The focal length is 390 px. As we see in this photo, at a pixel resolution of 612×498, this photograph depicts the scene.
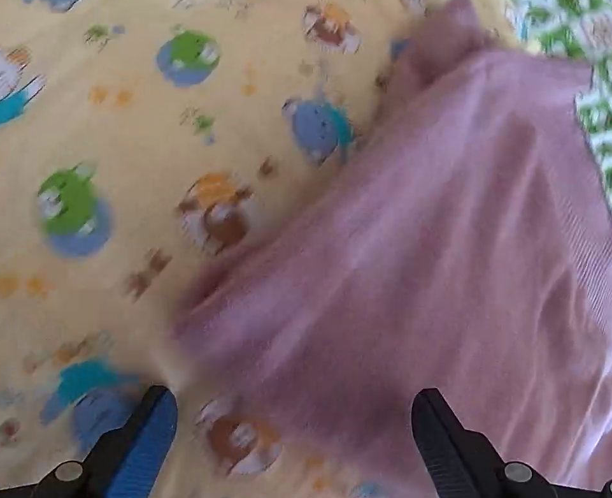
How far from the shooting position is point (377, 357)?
14.1 cm

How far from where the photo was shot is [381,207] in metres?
0.146

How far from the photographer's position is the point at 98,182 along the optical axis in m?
0.110

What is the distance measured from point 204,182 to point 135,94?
0.042 meters

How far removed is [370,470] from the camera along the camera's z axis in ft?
0.441

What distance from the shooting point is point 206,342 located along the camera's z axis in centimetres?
11.8

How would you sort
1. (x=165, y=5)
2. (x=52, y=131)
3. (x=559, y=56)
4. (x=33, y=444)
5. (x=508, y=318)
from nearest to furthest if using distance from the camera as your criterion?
(x=33, y=444) < (x=52, y=131) < (x=165, y=5) < (x=508, y=318) < (x=559, y=56)

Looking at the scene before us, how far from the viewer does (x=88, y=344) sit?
9.9cm

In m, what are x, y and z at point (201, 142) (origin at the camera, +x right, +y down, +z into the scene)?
(-0.037, -0.038, 0.133)

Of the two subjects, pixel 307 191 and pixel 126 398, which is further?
pixel 307 191

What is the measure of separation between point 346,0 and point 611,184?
36.1cm

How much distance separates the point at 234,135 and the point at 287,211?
0.115ft

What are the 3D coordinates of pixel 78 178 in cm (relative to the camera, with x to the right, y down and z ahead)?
(-7.0, -2.3, 10.6)

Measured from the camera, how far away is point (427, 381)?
5.78 inches

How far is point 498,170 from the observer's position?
188 millimetres

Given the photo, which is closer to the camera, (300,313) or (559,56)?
(300,313)

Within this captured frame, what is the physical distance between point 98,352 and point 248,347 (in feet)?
0.156

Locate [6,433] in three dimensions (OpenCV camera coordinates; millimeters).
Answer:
(-84, 49, 77)

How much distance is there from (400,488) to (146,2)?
0.740 feet

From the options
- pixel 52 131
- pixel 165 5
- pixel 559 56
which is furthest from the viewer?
pixel 559 56

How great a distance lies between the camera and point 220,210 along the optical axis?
133mm

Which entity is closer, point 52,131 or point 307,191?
point 52,131

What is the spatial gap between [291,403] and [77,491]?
8.1 centimetres
